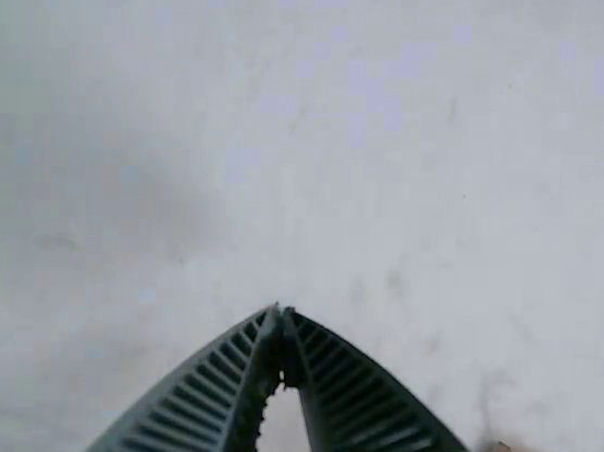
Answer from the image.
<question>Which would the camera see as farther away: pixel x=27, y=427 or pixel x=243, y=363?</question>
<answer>Pixel x=27, y=427.</answer>
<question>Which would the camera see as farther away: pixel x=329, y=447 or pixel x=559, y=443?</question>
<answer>Pixel x=559, y=443.</answer>
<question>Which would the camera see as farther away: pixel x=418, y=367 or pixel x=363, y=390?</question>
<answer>Pixel x=418, y=367.</answer>
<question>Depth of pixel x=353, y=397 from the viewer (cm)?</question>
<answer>9.4 cm.</answer>
